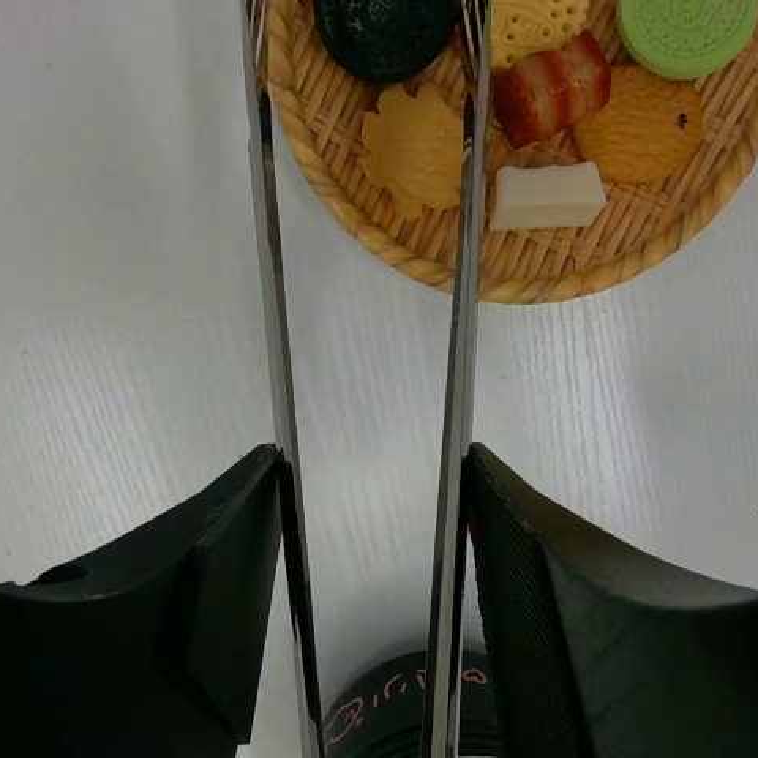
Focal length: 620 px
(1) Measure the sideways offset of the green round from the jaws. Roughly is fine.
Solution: 10 cm to the right
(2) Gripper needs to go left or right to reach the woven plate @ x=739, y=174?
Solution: Right
